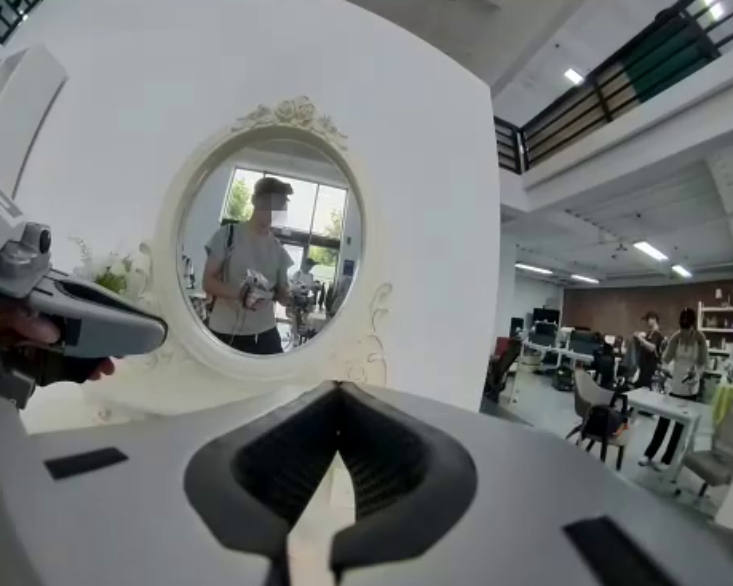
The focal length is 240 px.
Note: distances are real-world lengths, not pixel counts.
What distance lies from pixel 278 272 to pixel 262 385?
26.7 centimetres

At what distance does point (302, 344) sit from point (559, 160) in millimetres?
3092

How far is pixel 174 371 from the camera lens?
0.457m

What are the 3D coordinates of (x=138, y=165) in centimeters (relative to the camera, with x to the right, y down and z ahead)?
(-55.9, -30.1, 38.8)

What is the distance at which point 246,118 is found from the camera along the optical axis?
45.7cm

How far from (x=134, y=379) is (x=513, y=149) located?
3868 mm

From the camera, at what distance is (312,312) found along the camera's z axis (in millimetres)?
566

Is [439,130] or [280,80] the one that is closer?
[280,80]

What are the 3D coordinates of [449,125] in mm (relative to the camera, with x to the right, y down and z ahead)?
(282, -534, 655)

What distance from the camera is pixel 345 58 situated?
1.728 feet

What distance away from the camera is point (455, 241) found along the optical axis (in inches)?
25.96

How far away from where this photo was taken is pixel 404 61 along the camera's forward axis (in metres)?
0.599

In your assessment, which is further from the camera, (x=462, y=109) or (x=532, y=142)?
(x=532, y=142)

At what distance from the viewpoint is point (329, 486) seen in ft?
1.288

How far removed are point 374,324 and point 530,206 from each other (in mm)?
2982

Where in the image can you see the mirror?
(272, 259)

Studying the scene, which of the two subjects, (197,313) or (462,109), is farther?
(462,109)

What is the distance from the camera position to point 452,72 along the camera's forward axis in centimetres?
67.3
